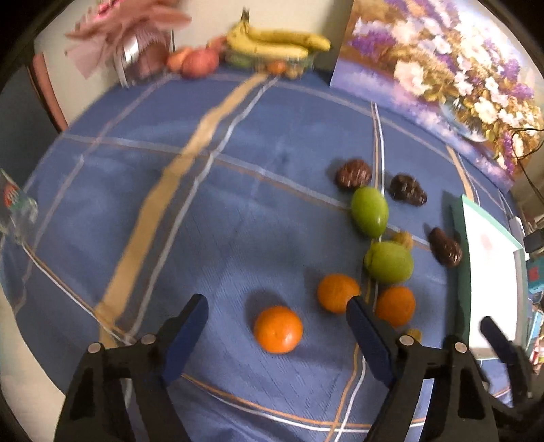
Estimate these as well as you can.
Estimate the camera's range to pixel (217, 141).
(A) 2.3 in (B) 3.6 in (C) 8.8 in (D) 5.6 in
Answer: (C)
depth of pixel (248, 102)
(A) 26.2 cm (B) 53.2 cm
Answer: (A)
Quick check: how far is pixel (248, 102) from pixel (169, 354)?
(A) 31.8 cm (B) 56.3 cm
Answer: (A)
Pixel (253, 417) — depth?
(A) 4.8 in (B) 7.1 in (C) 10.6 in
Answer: (A)
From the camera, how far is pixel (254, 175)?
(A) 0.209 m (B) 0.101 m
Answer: (A)
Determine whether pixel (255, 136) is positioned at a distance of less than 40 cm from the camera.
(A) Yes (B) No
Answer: (A)
